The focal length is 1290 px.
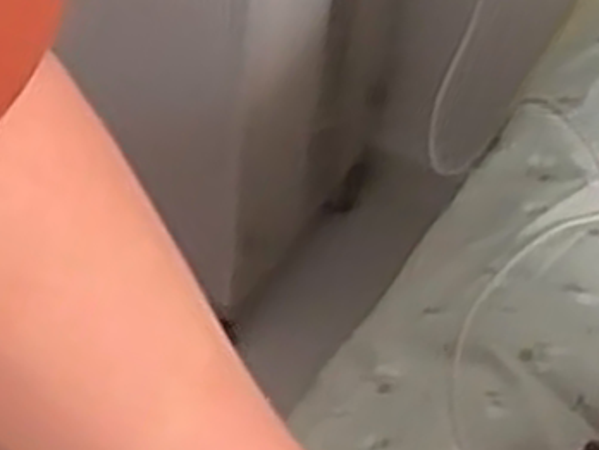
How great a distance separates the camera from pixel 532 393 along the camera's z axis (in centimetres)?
80.2

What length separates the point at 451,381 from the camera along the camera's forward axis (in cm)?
80.1

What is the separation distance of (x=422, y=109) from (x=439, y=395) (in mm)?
774

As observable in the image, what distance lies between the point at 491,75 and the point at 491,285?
68.2cm

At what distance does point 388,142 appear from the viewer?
1.64m

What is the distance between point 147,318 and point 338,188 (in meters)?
1.34

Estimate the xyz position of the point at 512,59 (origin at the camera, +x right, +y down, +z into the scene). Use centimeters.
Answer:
(23.8, -18.5, 148.5)

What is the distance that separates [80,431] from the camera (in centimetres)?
32.7

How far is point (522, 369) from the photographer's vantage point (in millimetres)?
812

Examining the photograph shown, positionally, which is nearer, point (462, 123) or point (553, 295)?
point (553, 295)

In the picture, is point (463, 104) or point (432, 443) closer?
point (432, 443)

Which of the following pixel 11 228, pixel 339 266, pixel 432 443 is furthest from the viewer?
pixel 339 266

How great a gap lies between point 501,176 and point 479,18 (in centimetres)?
55.2

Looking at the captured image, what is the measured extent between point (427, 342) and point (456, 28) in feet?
2.34

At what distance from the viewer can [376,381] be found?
2.650 ft

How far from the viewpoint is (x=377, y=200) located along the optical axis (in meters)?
1.66

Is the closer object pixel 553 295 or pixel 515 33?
pixel 553 295

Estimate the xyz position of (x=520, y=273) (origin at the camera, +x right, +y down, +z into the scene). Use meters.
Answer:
(0.143, 0.032, 0.850)

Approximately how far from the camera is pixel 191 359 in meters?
0.34

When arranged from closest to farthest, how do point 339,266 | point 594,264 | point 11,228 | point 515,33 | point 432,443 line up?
point 11,228 < point 432,443 < point 594,264 < point 515,33 < point 339,266

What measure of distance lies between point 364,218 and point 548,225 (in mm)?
802

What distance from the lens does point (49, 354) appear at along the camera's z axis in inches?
12.54

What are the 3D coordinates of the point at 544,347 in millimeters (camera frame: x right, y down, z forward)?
(152, 77, 816)
